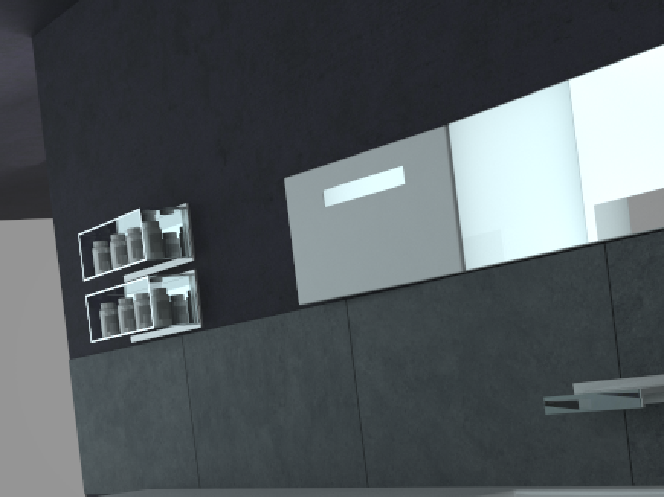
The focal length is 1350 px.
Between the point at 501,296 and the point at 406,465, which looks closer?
the point at 501,296

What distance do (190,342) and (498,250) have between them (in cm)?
229

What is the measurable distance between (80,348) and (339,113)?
286cm

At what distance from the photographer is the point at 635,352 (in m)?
4.33

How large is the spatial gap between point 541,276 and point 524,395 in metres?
0.42

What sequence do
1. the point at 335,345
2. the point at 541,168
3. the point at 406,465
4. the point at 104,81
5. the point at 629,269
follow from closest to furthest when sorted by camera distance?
the point at 629,269 < the point at 541,168 < the point at 406,465 < the point at 335,345 < the point at 104,81

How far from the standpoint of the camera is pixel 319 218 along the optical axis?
554 centimetres

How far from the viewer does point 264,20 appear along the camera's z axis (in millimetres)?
6018

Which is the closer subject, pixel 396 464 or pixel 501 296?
pixel 501 296

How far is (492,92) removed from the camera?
16.0 ft

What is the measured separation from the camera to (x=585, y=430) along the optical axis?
4510 mm

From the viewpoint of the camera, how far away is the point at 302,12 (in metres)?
5.78

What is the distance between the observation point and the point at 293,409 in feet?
19.4

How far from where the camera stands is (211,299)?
21.3ft

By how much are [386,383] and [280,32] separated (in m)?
1.61

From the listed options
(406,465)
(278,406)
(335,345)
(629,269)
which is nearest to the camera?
(629,269)

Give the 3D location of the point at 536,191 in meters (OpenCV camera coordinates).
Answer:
(0.67, -0.18, 4.64)

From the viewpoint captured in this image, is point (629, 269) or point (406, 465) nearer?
point (629, 269)

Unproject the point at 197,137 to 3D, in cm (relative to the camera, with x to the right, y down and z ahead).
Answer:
(-64, -53, 654)

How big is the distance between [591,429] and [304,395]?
5.45 feet

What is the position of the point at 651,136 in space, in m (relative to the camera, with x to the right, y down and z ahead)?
(0.95, -0.33, 4.25)

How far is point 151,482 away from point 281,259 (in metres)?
1.76

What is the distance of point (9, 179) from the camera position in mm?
12423
